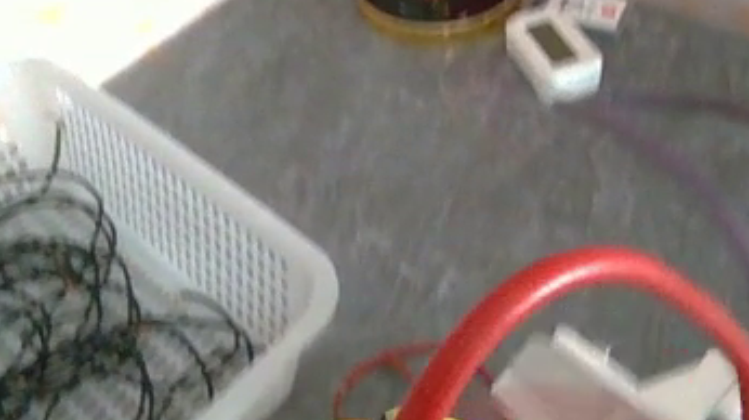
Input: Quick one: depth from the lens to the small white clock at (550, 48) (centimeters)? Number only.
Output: 70.1
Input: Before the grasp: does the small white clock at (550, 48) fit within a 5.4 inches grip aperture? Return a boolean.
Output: true
